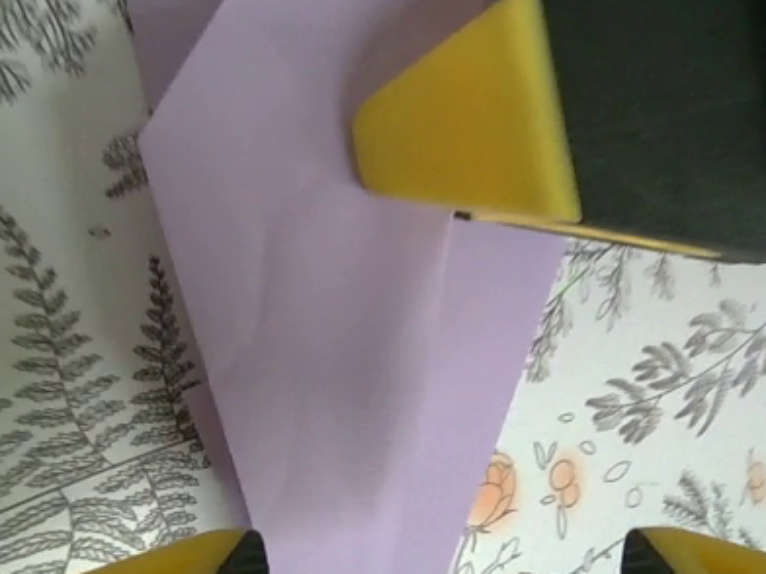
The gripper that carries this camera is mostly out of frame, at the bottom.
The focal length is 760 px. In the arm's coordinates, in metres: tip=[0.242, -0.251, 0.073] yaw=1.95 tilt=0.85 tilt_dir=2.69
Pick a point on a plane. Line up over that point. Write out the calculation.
Plane: pixel (327, 303)
Spot straight below the gripper: (232, 493)
Gap right in the image ≈ 0.017 m
Gap up in the image ≈ 0.035 m
Image right, in the arm's axes = (cos(yaw), sin(yaw)) = (cos(1.95), sin(1.95)) = (-0.370, 0.929)
Image up, in the arm's axes = (-sin(yaw), cos(yaw)) = (-0.929, -0.370)
Move = gap right × image right + gap up × image up = 0.017 × (-0.370, 0.929) + 0.035 × (-0.929, -0.370) = (-0.039, 0.003) m
Goal = tip + move = (0.242, -0.251) + (-0.039, 0.003) = (0.203, -0.248) m
Distance to move = √((-0.039)² + 0.003²) = 0.039 m
Lined up before the move (within 0.02 m)? 0.039 ≥ 0.02, so no
